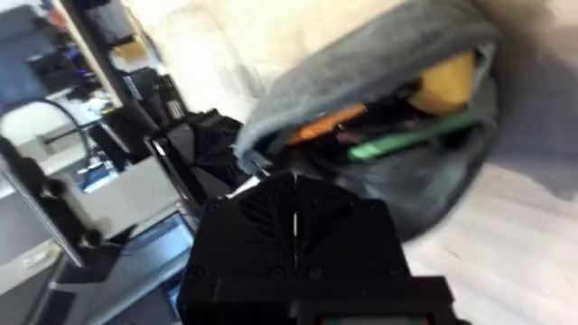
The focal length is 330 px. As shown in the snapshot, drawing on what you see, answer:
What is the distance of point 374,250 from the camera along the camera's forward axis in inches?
4.69

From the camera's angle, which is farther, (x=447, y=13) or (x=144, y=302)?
(x=144, y=302)

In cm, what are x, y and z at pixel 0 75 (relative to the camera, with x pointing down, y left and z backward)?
(-85.7, 304.7, -343.9)

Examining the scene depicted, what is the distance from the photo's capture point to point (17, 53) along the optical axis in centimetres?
353.5

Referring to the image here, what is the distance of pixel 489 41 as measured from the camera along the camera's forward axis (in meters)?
0.124

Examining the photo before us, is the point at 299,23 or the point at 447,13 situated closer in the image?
the point at 447,13

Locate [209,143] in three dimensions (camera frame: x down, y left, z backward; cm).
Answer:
(-1.3, 8.2, -32.6)

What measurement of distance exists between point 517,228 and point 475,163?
3.65 inches

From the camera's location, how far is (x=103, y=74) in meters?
1.713

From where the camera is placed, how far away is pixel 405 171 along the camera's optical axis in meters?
0.198

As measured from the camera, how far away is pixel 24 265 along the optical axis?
3239 mm

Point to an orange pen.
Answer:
[330,122]

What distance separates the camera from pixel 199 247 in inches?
4.81

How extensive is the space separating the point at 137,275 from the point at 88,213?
415.4 centimetres

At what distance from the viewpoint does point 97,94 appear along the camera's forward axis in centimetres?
210.0

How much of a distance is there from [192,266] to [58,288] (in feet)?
1.267

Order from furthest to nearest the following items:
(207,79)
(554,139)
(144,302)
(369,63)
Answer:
(144,302) > (207,79) > (554,139) > (369,63)
